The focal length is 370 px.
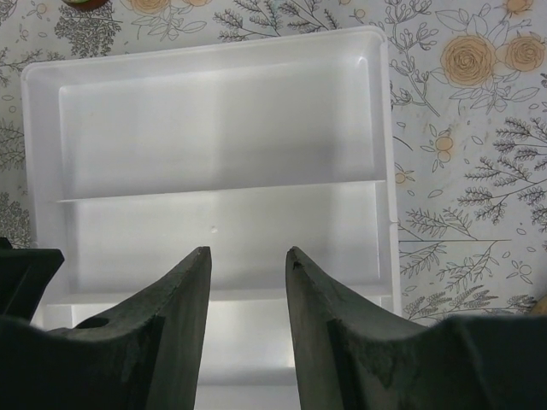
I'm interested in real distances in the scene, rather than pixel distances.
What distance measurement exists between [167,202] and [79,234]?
8.3cm

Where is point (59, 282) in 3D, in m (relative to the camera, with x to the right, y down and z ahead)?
(-0.178, 0.064, 0.292)

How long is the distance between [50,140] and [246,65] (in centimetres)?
17.0

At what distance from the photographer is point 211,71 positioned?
29.8 cm

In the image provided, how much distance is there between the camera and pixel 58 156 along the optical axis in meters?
0.30

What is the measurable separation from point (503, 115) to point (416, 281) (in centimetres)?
14.2

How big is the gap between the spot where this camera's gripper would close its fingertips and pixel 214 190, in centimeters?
15.4

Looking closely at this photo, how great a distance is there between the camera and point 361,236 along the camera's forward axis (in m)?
0.29

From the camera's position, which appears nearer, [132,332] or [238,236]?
[132,332]

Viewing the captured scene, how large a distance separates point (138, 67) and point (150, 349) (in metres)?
0.28

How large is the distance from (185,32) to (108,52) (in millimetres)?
68

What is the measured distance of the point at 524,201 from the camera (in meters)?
0.29

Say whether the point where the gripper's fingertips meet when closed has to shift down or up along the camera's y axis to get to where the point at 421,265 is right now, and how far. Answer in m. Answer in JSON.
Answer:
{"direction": "down", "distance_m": 0.027}

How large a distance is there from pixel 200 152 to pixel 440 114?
190mm

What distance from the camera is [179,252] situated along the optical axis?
29.9 cm

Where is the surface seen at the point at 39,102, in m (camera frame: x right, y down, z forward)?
(-0.185, -0.082, 0.279)

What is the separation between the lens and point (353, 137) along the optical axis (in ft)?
0.96

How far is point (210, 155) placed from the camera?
0.977 feet

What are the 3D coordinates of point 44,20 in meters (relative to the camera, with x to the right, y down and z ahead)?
(-0.199, -0.160, 0.307)

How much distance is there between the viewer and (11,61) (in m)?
0.31

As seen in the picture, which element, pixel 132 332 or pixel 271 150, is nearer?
pixel 132 332

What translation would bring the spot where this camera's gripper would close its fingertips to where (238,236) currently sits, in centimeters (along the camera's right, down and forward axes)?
(-1.7, 0.5, 14.8)

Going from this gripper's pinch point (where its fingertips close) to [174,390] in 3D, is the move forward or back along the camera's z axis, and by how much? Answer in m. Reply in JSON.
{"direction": "back", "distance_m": 0.068}

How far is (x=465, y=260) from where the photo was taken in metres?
0.29
